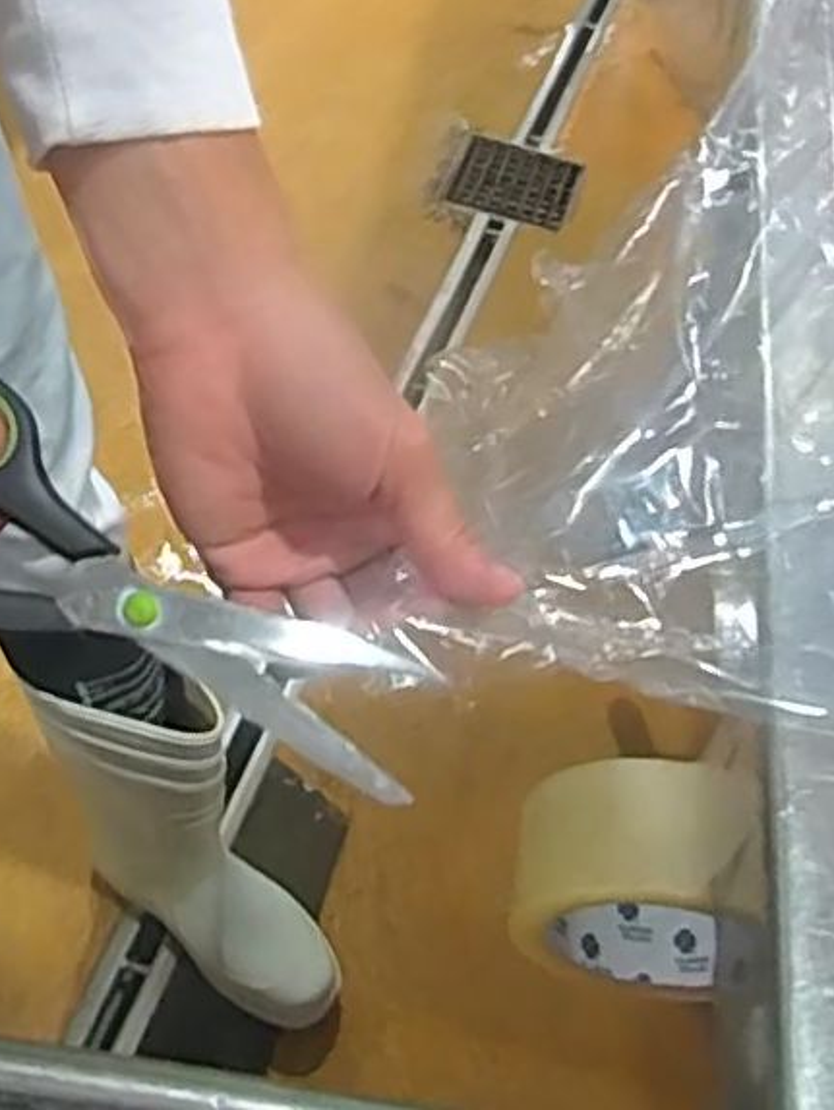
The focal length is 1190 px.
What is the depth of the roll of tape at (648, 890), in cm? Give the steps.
Opposite edges: (519, 827), (757, 827)
True span ≈ 8.8 cm
Span in pixels = 757 - 519 = 238 px
Distance = focal length · true span / span in pixels = 1190 · 8.8 / 238 = 44.0 cm
